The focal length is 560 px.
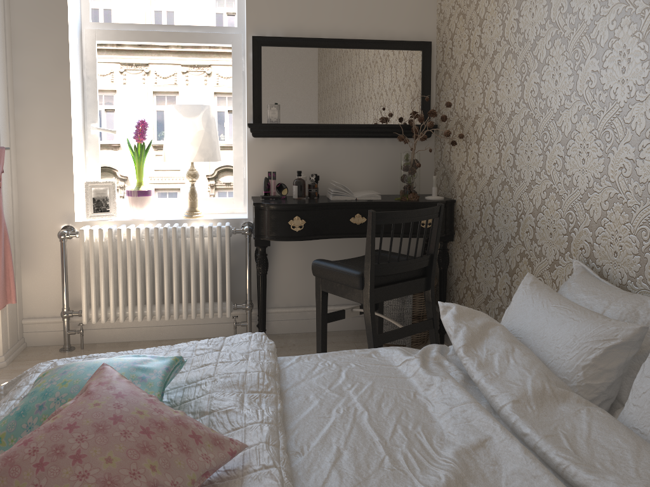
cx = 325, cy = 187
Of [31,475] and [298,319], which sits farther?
[298,319]

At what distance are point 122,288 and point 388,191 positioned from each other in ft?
5.25

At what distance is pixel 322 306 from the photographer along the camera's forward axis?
261 centimetres

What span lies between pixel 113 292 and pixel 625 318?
2473mm

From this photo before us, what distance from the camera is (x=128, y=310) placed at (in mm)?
3033

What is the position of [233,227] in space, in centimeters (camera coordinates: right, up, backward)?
(-53, -23, -325)

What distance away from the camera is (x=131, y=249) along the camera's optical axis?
9.91 feet

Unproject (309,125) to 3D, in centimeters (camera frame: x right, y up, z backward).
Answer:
(-9, 35, -320)

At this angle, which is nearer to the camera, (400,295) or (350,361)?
(350,361)

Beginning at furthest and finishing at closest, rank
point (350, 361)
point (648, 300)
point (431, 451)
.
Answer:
point (350, 361), point (648, 300), point (431, 451)

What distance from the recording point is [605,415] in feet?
3.87

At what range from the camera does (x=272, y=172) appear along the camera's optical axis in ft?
10.4

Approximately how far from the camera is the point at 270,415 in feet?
4.01

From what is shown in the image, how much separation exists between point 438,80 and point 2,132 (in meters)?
2.39

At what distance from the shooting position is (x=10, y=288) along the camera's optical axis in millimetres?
2832

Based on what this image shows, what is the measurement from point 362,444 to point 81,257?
2238 millimetres

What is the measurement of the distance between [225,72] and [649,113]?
2416 mm

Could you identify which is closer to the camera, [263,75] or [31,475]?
[31,475]

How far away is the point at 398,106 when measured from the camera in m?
3.34

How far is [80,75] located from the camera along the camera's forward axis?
3241 millimetres

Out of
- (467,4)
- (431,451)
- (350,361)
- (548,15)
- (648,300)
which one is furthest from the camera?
(467,4)

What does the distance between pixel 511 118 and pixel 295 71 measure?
1309 millimetres

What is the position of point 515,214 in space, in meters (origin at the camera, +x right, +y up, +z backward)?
(0.82, -0.12, -2.41)
